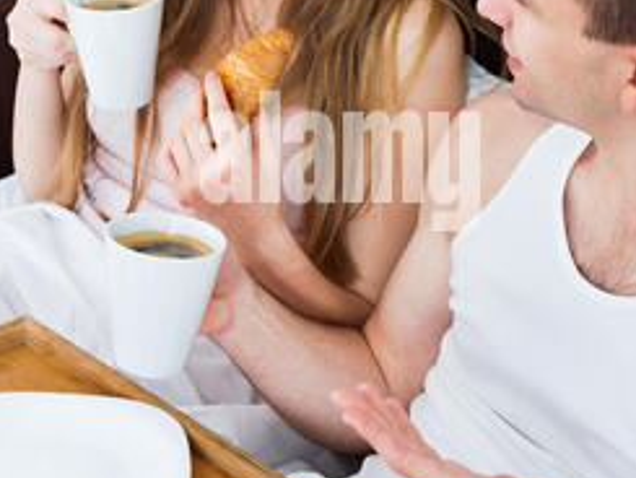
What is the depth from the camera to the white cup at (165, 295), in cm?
121.2
